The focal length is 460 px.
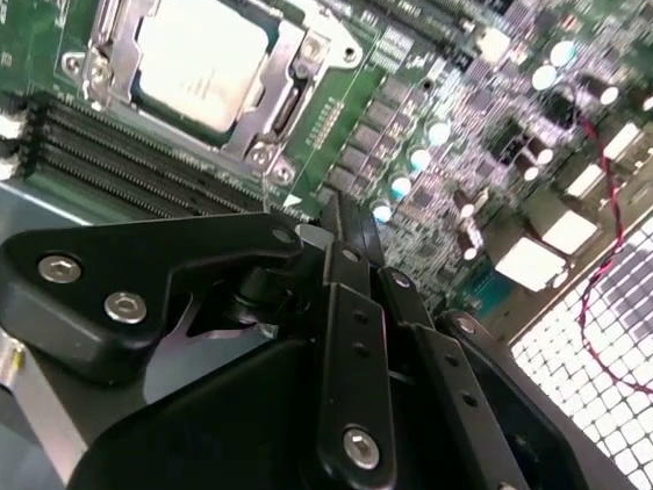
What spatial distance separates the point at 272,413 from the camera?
0.237 feet

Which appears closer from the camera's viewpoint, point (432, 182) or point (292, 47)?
point (292, 47)

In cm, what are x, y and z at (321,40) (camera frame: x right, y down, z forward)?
(-0.2, -7.6, 17.0)

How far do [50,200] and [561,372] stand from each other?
22.8cm

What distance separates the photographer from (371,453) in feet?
0.210

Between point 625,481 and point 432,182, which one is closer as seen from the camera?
point 625,481

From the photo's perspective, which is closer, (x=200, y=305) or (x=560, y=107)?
(x=200, y=305)

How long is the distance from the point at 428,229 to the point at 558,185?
56 mm

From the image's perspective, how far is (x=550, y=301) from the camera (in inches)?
7.40

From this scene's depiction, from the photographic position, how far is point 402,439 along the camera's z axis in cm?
8.0

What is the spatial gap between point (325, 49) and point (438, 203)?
0.269ft

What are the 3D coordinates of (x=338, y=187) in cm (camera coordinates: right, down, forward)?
(0.5, -2.5, 19.9)

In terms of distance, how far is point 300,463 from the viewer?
65 mm

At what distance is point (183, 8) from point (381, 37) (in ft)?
0.238

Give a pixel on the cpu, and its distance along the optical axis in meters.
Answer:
(203,57), 0.171 meters

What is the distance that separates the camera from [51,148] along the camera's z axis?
0.645ft

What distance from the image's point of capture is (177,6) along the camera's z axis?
0.163m

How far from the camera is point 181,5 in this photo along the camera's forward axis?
16.2 cm
